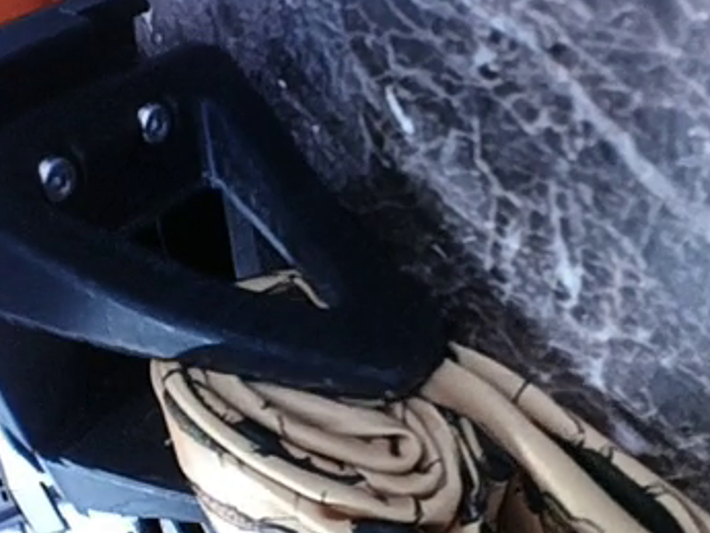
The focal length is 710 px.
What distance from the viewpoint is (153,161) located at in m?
0.120

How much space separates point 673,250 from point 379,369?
4.4cm

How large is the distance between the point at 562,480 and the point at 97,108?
0.303ft

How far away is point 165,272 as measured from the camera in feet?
0.318

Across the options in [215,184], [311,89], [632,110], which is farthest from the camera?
[215,184]

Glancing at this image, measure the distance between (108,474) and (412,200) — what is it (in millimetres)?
80

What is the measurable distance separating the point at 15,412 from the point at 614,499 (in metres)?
0.109

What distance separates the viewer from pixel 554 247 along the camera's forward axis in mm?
73

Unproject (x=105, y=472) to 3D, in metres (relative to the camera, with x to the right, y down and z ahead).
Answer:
(-0.048, 0.039, 0.126)

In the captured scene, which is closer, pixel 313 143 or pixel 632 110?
pixel 632 110

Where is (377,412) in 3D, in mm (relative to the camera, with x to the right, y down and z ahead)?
(3, 19, 91)

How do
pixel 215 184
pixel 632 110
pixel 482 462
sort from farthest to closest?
1. pixel 215 184
2. pixel 482 462
3. pixel 632 110

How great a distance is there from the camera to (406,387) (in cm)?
9.1

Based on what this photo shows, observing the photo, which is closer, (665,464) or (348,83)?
(665,464)

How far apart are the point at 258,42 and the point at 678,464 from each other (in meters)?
0.095

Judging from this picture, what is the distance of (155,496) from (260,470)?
47 mm

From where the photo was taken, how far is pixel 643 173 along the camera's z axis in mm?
59

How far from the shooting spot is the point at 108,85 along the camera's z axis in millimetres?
117

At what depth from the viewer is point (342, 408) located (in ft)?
0.302

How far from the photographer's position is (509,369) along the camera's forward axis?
3.56 inches

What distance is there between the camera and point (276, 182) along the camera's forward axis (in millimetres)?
114

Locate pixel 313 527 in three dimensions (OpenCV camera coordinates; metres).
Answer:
(-0.006, 0.033, 0.085)

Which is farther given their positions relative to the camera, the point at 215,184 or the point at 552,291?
the point at 215,184
